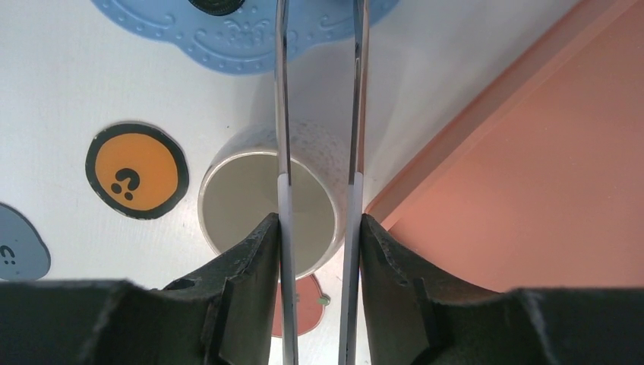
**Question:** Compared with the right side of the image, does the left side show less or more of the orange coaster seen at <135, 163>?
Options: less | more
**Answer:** more

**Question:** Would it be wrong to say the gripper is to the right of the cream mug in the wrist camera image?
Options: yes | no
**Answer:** no

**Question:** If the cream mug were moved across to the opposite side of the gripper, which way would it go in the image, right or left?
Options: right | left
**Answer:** right

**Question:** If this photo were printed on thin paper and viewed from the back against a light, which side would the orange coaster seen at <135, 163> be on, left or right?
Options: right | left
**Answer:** right

